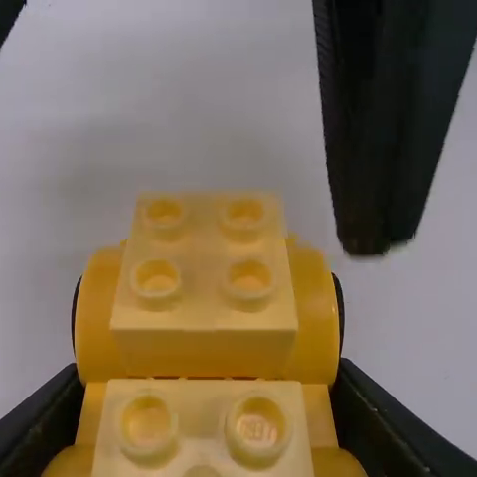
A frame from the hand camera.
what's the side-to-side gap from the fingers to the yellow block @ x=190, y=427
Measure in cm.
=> left 0.3 centimeters
